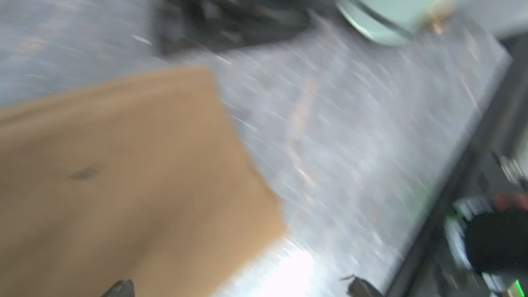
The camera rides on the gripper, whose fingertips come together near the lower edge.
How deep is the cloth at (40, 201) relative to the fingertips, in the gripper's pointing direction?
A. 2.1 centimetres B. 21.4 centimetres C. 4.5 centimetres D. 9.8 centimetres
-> D
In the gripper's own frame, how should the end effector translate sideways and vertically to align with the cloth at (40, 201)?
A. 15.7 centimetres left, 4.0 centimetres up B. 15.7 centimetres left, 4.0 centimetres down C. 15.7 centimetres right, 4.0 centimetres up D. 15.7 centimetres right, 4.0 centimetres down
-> B
